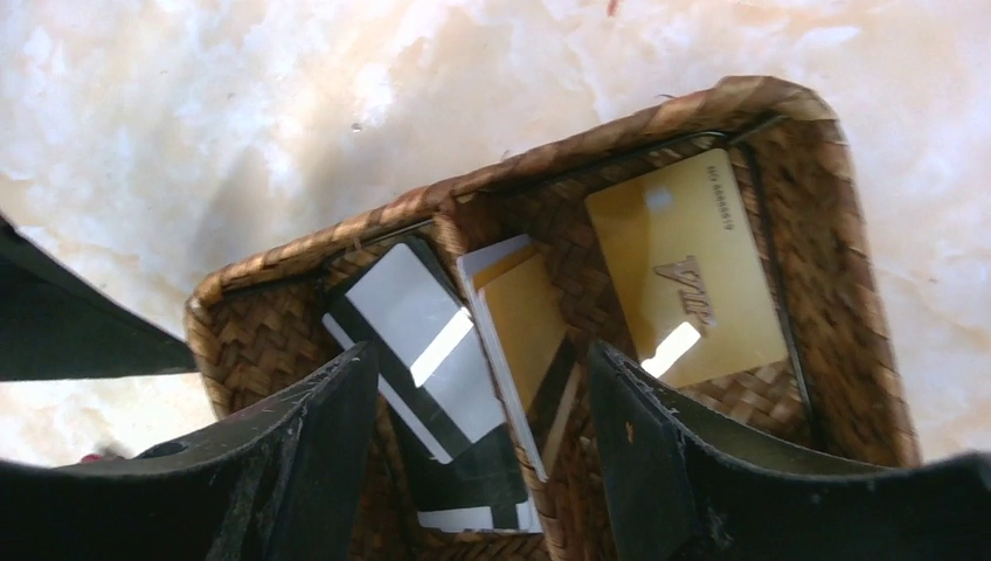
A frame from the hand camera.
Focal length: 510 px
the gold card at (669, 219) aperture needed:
54 mm
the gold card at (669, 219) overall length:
85 mm
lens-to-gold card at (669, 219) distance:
193 mm
